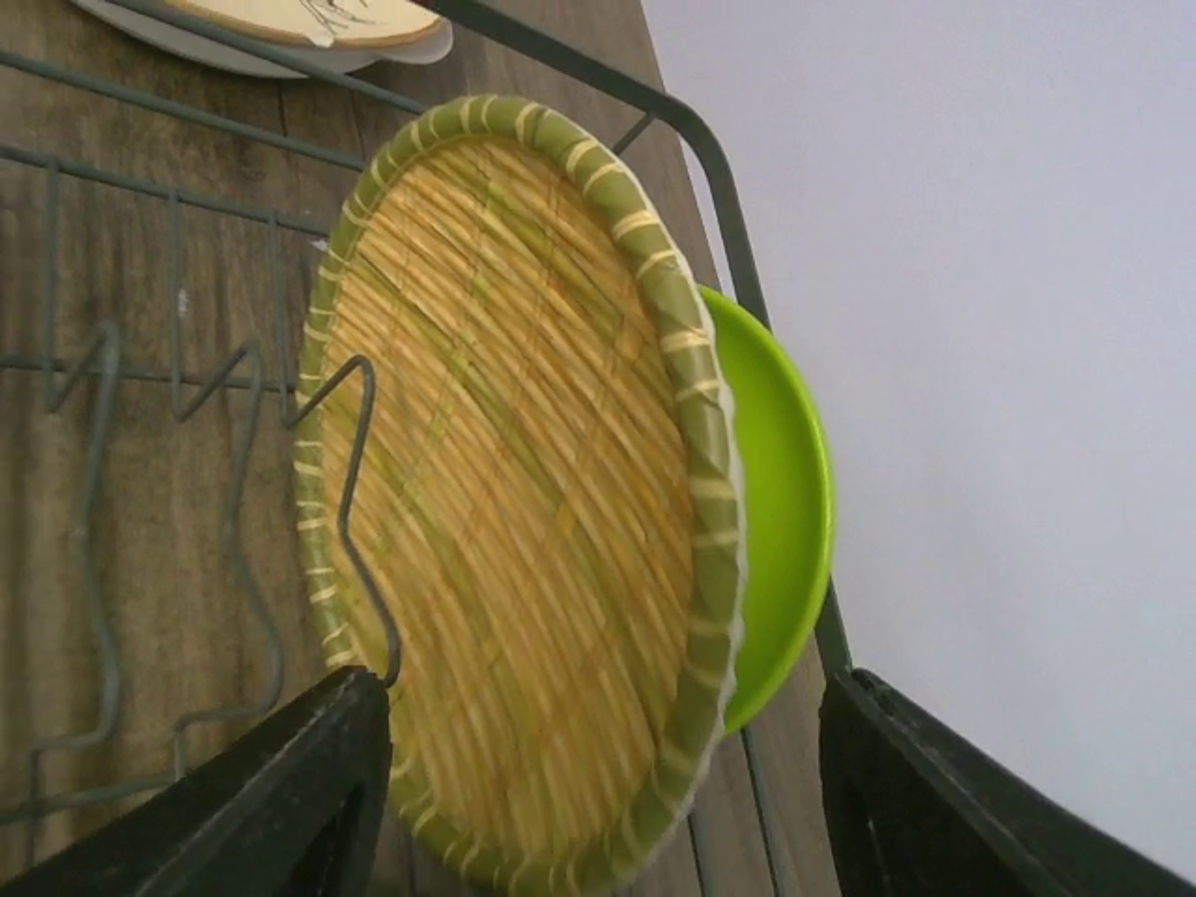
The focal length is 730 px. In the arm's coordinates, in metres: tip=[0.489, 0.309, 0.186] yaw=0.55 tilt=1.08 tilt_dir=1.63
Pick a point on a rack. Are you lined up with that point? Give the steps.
Rack: at (101, 363)
Where the gripper would land if lowered vertically: (220, 754)
Gap right in the image ≈ -0.059 m
Gap up in the image ≈ 0.107 m
Image right, in the arm's axes = (cos(yaw), sin(yaw)) = (cos(0.55), sin(0.55)) = (0.853, 0.523)
Image up, in the arm's axes = (-sin(yaw), cos(yaw)) = (-0.523, 0.853)
Move = gap right × image right + gap up × image up = -0.059 × (0.853, 0.523) + 0.107 × (-0.523, 0.853) = (-0.106, 0.060) m
Target = tip + move = (0.489, 0.309) + (-0.106, 0.060) = (0.383, 0.369) m
Distance to move = √((-0.106)² + 0.060²) = 0.122 m
Lined up (within 0.02 m)? 0.122 ≥ 0.02, so no
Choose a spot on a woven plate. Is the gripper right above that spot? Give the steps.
Woven plate: at (550, 509)
Where the gripper would land if lowered vertically: (220, 754)
Gap right in the image ≈ 0.023 m
Gap up in the image ≈ 0.048 m
Image right, in the arm's axes = (cos(yaw), sin(yaw)) = (cos(0.55), sin(0.55)) = (0.853, 0.523)
Image up, in the arm's axes = (-sin(yaw), cos(yaw)) = (-0.523, 0.853)
Move = gap right × image right + gap up × image up = 0.023 × (0.853, 0.523) + 0.048 × (-0.523, 0.853) = (-0.005, 0.053) m
Target = tip + move = (0.489, 0.309) + (-0.005, 0.053) = (0.484, 0.362) m
Distance to move = √((-0.005)² + 0.053²) = 0.053 m
Lined up (within 0.02 m)? 0.053 ≥ 0.02, so no
